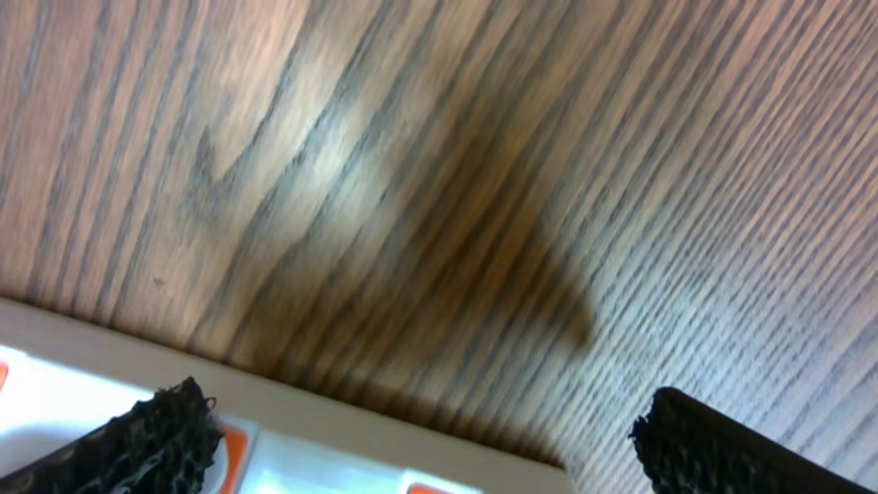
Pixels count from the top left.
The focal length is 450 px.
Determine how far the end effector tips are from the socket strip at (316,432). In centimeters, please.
approximately 3.0 centimeters
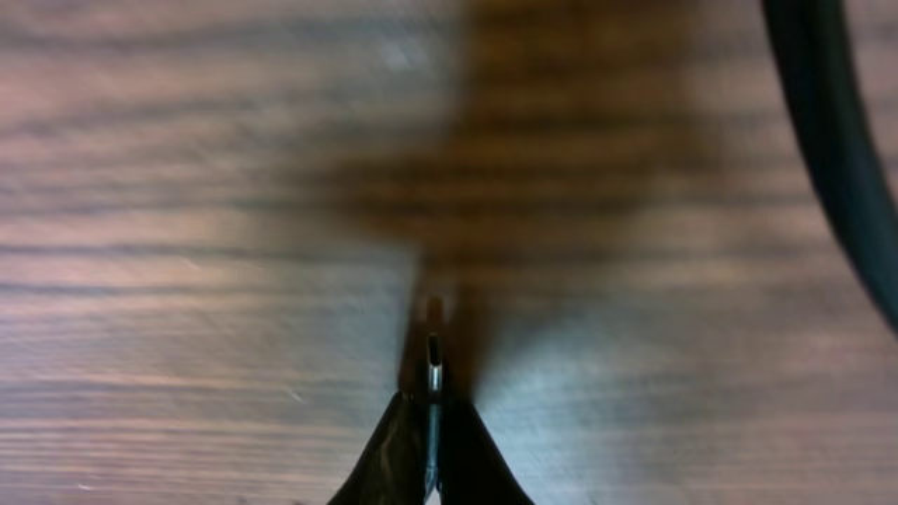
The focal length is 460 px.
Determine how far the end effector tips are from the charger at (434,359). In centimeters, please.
approximately 1.4 centimeters
